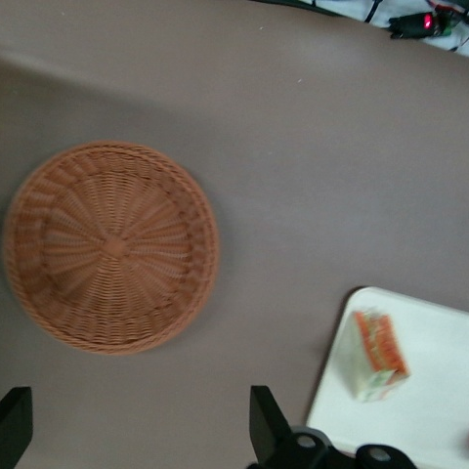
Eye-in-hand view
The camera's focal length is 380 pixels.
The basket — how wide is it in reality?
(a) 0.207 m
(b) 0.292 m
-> b
